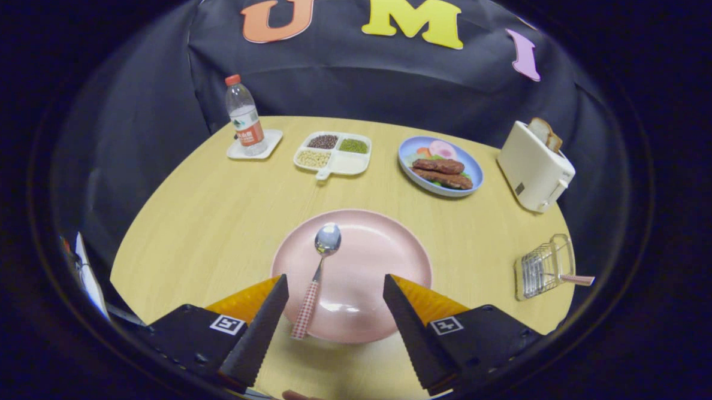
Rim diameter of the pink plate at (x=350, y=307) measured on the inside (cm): 19.7
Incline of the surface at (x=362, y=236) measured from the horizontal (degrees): 6
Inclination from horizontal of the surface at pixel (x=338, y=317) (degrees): 15
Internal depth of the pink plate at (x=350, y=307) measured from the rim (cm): 2.3
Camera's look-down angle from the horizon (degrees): 51
